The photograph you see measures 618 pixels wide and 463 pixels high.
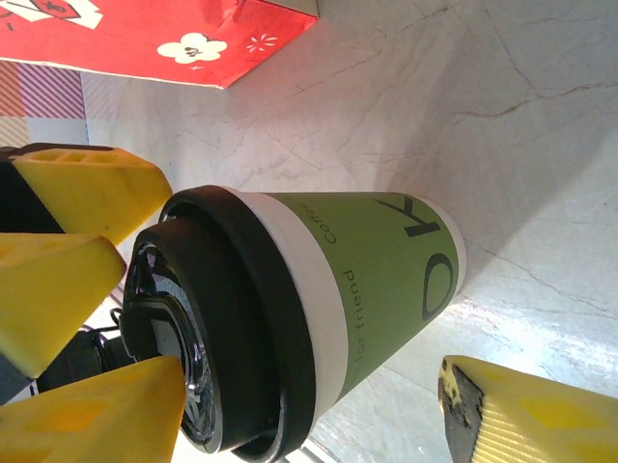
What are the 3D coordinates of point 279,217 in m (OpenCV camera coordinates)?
(-0.007, -0.004, 0.106)

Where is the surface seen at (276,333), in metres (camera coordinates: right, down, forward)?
(-0.007, 0.024, 0.090)

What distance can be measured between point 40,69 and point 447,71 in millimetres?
706

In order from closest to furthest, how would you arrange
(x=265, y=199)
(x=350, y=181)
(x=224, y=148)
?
(x=265, y=199), (x=350, y=181), (x=224, y=148)

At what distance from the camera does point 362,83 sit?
203 mm

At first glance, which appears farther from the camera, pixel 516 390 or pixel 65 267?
pixel 65 267

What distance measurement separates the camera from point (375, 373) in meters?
0.231

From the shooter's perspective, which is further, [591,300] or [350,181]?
[350,181]

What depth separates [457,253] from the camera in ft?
0.542

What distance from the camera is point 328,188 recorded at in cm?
23.4

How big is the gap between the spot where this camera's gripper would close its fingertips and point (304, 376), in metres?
0.002

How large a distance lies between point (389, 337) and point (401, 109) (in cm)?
11.8

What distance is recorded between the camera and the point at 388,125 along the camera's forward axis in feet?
0.640

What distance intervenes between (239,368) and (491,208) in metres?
0.129

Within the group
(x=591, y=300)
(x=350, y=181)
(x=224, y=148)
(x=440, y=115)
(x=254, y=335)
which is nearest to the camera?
(x=254, y=335)

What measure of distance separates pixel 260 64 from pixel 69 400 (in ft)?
0.800

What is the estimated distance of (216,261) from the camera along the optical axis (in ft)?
0.312

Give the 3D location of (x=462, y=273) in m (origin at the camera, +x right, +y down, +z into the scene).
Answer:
(0.071, 0.018, 0.171)

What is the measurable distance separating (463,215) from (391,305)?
0.249 feet

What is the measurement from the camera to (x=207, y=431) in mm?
98

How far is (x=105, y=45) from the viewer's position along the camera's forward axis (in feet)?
0.662

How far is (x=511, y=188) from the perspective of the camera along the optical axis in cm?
15.6

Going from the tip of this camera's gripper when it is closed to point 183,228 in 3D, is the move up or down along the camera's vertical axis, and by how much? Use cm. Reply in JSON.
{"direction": "up", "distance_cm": 3.6}

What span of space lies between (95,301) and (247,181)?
7.75 inches

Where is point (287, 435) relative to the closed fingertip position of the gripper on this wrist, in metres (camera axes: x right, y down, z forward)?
(-0.006, 0.016, 0.003)

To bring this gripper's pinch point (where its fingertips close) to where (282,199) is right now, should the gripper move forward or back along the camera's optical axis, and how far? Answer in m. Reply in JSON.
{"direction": "forward", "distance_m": 0.026}
